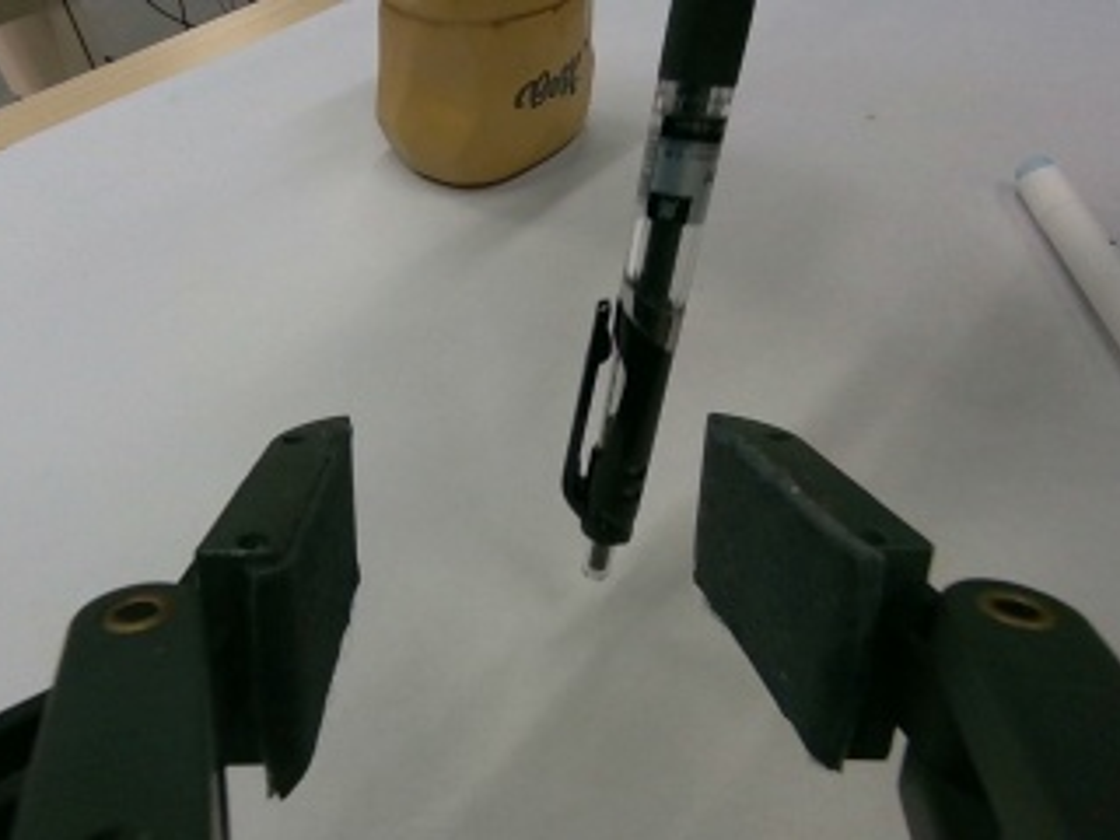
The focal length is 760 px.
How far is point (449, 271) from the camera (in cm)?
25.8
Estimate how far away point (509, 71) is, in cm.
25.4
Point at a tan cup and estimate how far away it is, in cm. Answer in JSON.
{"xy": [488, 61], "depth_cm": 25.0}
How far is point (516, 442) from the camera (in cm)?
20.7
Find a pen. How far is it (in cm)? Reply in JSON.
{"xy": [635, 323], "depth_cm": 13.1}
